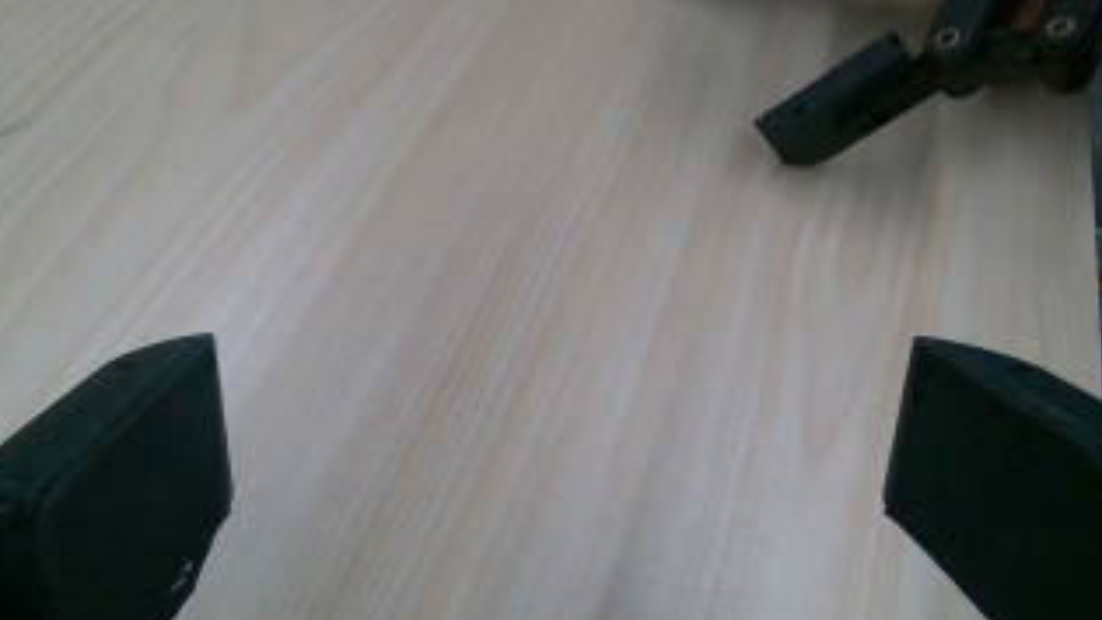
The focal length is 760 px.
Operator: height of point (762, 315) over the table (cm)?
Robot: approx. 0.0 cm
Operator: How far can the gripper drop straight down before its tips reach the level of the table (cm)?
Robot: approx. 5.7 cm
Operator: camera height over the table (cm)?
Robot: approx. 15.5 cm
